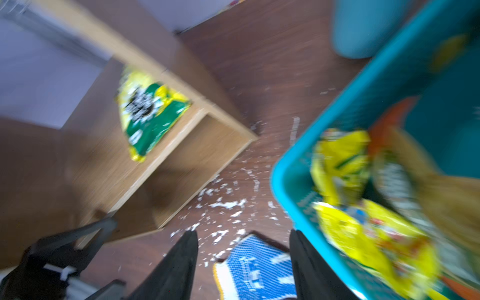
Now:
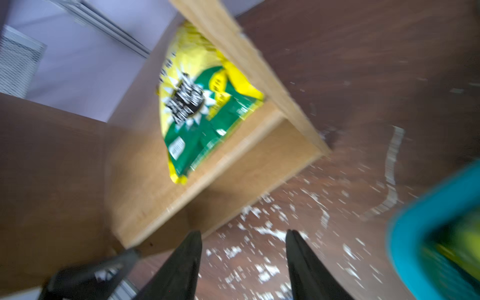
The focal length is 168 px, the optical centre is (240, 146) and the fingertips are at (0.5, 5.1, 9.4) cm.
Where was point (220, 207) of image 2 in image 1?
[180, 193]
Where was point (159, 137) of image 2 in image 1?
[120, 133]
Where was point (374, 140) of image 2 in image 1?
[283, 127]
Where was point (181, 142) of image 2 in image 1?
[139, 133]
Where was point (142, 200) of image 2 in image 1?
[108, 186]
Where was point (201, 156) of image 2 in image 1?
[155, 142]
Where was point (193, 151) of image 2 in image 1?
[147, 139]
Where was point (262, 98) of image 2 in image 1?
[190, 101]
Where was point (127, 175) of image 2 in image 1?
[92, 170]
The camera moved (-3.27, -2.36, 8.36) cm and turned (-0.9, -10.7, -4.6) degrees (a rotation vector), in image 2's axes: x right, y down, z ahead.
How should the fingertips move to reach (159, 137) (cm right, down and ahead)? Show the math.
Match in image 1: (120, 133)
Lens distortion: small, but non-square pixels can throw off triangulation
Estimated depth ~ 20.8 cm
Right of the camera = (x - centre x) * depth / focal length = (159 - 240) * 20.8 / 168 = -10.0 cm
Down from the camera = (y - centre y) * depth / focal length = (137 - 146) * 20.8 / 168 = -1.1 cm
From the fingertips = (right, down, depth) - fingertips = (-10.0, -1.1, 20.8) - (0.5, 5.1, 9.4) = (-10.5, -6.2, 11.4) cm
If I closed now, would that point be between the fingertips? no
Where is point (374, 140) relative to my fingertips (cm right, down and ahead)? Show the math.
Match in image 1: (283, 127)
Lens distortion: small
Corrected for the turn = (283, 127) rotated by (0.9, 10.7, 4.6) degrees = (320, 128)
Shift in x = 320 - 374 = -54 px
Pixels from centre = 320 - 240 = 80 px
Depth = (focal length * move right - pixels from centre * move ahead) / shift = (168 * (-3.27) - 80 * 8.36) / (-54) = (-549.36 - 668.8) / (-54) = -1218.16 / (-54) = 22.6 cm
Right of the camera = (x - centre x) * depth / focal length = (374 - 240) * 22.6 / 168 = 18.0 cm
Down from the camera = (y - centre y) * depth / focal length = (140 - 146) * 22.6 / 168 = -0.8 cm
From the fingertips = (right, down, depth) - fingertips = (18.0, -0.8, 22.6) - (0.5, 5.1, 9.4) = (17.5, -5.9, 13.2) cm
If I closed now, would that point be between the fingertips? no
